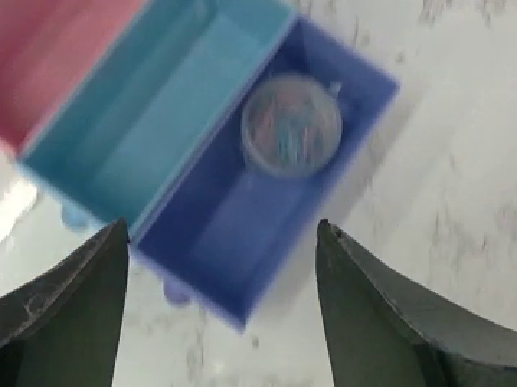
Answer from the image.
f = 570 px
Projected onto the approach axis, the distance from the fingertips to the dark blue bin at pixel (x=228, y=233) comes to 12.3 centimeters.
